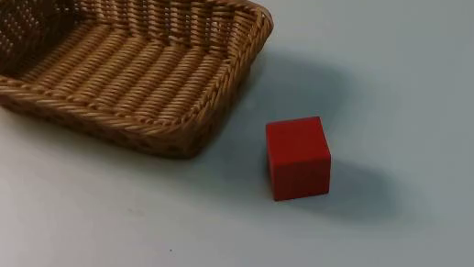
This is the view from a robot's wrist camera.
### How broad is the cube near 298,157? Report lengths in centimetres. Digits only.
5.1

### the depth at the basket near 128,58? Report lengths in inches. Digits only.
24.4

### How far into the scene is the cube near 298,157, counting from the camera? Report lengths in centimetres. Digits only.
45.7

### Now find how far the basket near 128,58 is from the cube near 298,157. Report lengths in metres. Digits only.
0.273

